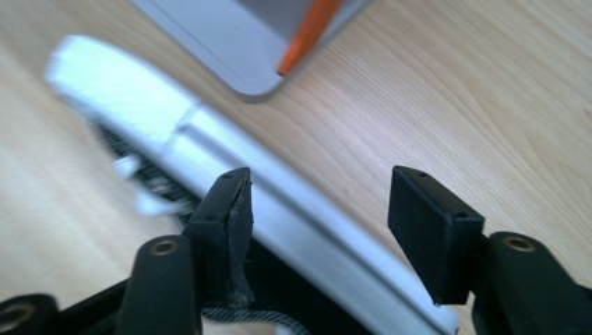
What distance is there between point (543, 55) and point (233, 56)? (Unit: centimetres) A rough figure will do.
about 26cm
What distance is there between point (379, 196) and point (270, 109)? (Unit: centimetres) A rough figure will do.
about 10cm
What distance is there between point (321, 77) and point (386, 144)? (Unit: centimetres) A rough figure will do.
about 7cm
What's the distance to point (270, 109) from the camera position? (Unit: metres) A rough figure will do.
about 0.23m
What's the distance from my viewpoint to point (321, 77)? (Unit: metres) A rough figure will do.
about 0.24m
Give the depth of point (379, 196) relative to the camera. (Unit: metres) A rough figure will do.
about 0.22m
